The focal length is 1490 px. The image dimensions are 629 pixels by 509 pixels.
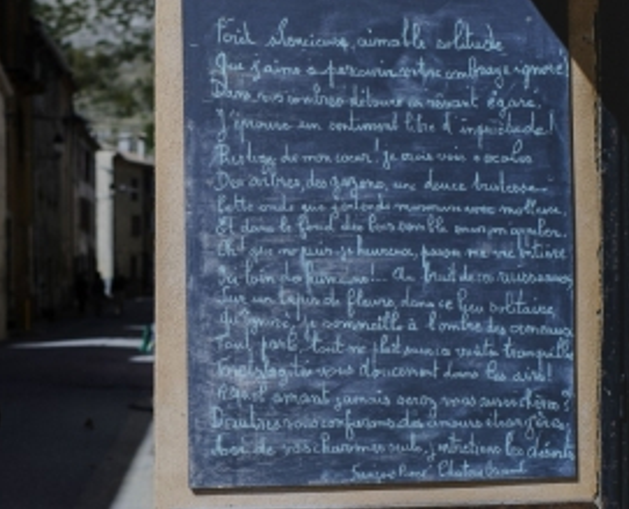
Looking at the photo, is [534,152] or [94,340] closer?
[534,152]

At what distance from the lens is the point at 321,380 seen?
4143 millimetres

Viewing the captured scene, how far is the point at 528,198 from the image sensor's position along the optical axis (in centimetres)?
421

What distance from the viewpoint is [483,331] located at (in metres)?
4.21

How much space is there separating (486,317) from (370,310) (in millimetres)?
328

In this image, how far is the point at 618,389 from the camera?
4.27m

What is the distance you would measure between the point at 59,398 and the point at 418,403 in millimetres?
14163

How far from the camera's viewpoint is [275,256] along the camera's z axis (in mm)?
4096

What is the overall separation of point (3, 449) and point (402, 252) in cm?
924

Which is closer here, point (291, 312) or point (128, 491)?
point (291, 312)

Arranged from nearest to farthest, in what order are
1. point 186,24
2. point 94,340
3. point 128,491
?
point 186,24
point 128,491
point 94,340

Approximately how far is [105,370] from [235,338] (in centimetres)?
1899

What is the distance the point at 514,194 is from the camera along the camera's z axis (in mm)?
4215

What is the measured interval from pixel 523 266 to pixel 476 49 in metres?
0.61

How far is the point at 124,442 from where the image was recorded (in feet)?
45.0

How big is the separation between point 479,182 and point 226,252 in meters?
0.73

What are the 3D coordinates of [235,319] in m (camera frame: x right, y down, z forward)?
(-0.22, 0.18, 4.07)

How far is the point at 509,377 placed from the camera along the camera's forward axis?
4222 mm

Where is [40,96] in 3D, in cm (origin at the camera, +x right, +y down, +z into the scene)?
(-922, -534, 4976)

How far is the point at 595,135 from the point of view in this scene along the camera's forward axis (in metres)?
4.29

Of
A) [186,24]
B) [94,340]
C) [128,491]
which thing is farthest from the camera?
[94,340]

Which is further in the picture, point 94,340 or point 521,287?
point 94,340

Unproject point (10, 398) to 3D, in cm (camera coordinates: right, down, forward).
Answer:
(-365, 173, 1763)
